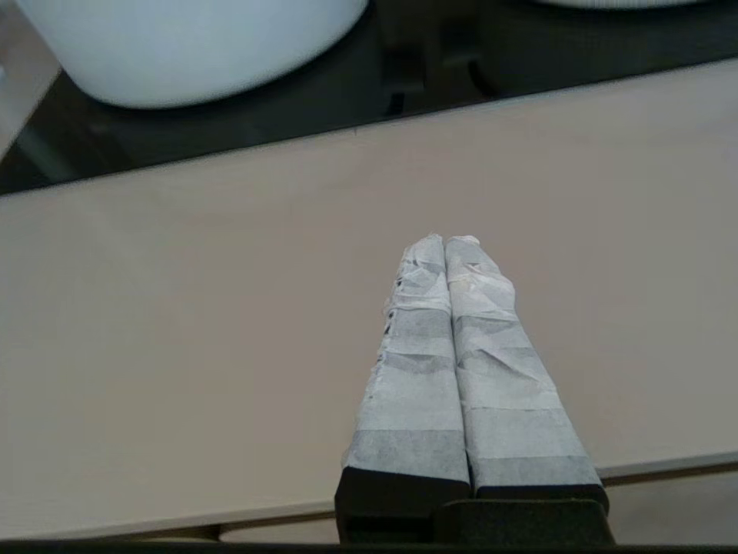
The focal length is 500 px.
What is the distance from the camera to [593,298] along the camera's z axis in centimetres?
26.0

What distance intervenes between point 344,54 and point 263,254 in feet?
0.771

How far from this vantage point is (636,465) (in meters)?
0.207

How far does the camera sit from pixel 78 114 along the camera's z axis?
1.629 ft

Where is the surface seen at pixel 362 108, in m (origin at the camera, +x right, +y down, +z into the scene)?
(-0.005, -0.135, 0.408)

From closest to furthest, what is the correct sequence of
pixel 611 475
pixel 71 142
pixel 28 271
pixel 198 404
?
pixel 611 475 < pixel 198 404 < pixel 28 271 < pixel 71 142

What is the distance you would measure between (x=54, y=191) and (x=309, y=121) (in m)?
0.217

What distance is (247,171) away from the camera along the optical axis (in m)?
0.389

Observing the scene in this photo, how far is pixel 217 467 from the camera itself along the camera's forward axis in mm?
247

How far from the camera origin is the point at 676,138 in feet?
1.047

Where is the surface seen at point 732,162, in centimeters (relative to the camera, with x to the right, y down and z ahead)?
(22.6, -7.1, 29.7)

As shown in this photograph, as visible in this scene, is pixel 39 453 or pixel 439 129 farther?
pixel 439 129

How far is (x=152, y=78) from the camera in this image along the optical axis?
436 mm

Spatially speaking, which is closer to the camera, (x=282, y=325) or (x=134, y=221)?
(x=282, y=325)

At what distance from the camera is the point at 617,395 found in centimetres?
22.6

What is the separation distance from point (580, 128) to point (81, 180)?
1.294 feet

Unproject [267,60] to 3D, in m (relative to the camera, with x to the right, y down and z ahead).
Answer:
(-0.085, -0.183, 0.432)

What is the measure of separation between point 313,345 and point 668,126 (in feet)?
0.908

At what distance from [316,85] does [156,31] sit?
5.04 inches

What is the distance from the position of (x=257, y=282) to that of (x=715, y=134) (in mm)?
312

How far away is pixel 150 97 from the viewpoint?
1.491 ft

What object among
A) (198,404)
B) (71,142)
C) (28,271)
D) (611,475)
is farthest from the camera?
(71,142)

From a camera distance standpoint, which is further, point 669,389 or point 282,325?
point 282,325
